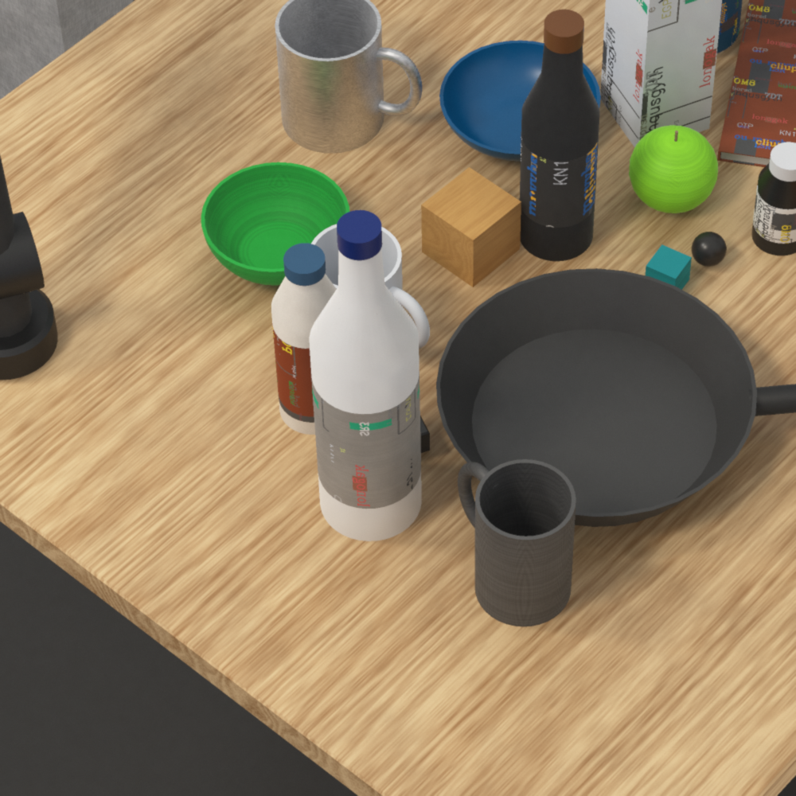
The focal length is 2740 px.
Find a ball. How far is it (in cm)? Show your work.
Position in the image: (708, 248)
Endpoints: (692, 249), (726, 249)
Size in pixels = 726 − 692 = 34 px
Physical size ≈ 2.7 cm
Distance from the camera = focal length × physical size ÷ size in pixels = 2740 × 2.7 ÷ 34 = 217.6 cm
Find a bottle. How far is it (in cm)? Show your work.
Position in the image: (559, 147)
Endpoints: (521, 134), (598, 136)
Size in pixels = √((598 − 521)² + (136 − 134)²) = 77 px
Physical size ≈ 5.9 cm
Distance from the camera = focal length × physical size ÷ size in pixels = 2740 × 5.9 ÷ 77 = 209.9 cm
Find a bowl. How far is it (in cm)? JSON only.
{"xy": [268, 216], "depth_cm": 221.8}
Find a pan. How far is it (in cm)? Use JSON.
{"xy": [603, 389], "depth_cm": 210.3}
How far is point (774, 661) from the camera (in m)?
1.949
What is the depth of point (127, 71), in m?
2.338
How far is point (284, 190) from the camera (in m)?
2.215
